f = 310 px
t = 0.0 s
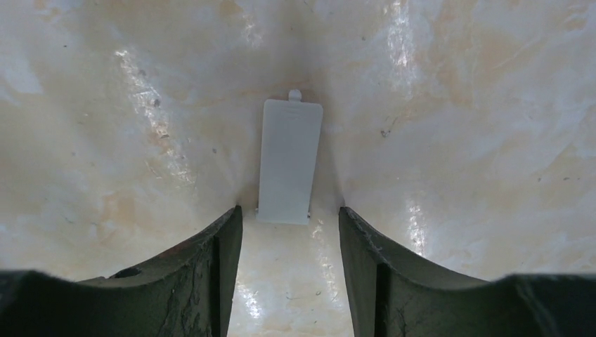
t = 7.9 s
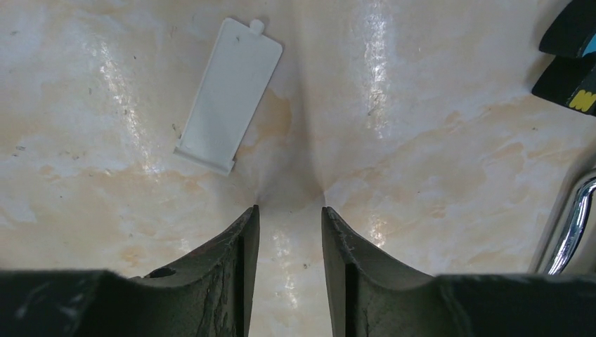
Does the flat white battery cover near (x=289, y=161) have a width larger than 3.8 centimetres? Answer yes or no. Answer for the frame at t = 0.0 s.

No

